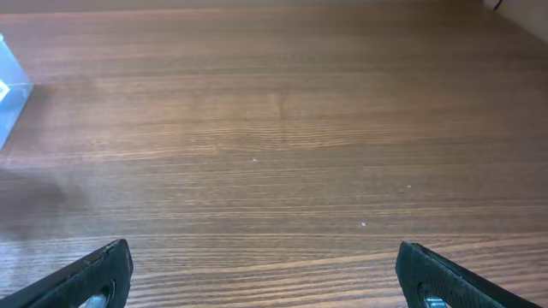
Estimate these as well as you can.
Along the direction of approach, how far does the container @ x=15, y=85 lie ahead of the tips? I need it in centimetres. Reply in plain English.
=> Close to 27 cm.
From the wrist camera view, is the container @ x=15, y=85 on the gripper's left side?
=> yes
